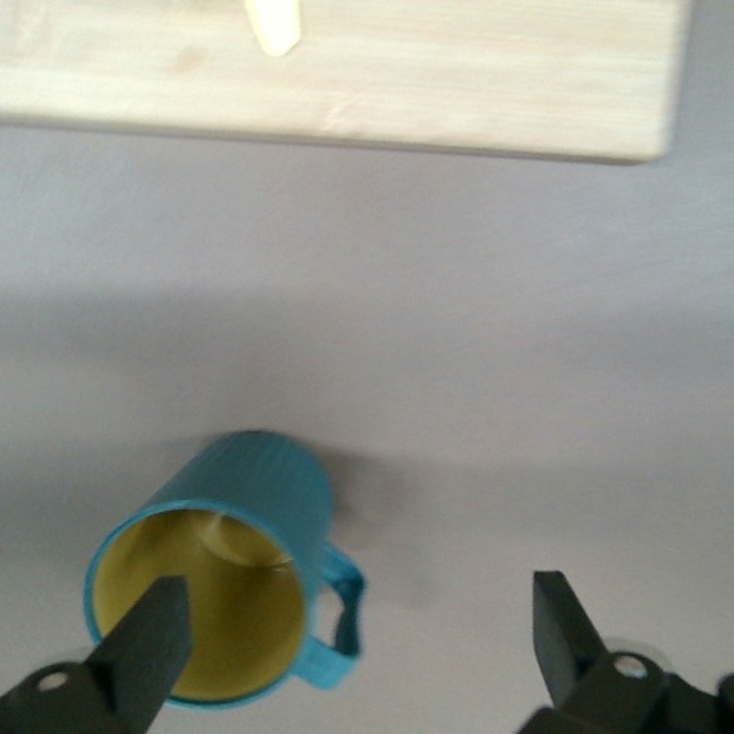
What direction, left or right, puts the gripper in line with the cup at (237, 574)? Tell me briefly. -> Left for the cup at (237, 574).
The cup at (237, 574) — how far ahead of the fingertips along the approach axis? Tell me briefly. -> 11.9 centimetres more.
